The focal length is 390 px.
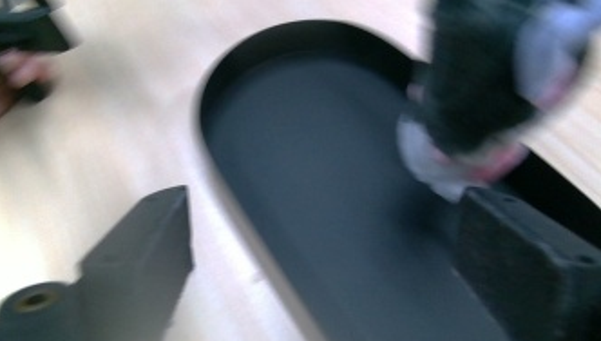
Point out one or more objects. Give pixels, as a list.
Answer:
- plush (486, 69)

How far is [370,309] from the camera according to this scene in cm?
21.2

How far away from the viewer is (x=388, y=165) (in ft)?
0.848

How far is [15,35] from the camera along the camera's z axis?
0.674ft

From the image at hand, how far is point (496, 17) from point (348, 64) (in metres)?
0.177

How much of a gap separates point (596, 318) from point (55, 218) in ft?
0.932

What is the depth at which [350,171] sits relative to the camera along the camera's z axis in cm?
25.8

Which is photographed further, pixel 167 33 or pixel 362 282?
pixel 167 33

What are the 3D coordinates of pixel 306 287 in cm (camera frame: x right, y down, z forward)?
(0.4, 6.6, 22.1)

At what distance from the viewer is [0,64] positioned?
29.4 centimetres

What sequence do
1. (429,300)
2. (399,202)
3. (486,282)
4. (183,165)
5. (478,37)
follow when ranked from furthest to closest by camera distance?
(183,165)
(399,202)
(429,300)
(478,37)
(486,282)

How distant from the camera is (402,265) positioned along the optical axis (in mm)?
224

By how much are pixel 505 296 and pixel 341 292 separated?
0.146 m

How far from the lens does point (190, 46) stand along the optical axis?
333mm

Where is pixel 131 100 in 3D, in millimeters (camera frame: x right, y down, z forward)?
(-132, -54, 305)

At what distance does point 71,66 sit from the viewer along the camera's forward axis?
330 millimetres

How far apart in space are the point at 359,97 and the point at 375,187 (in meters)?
0.076

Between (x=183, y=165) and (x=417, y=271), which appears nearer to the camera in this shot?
(x=417, y=271)
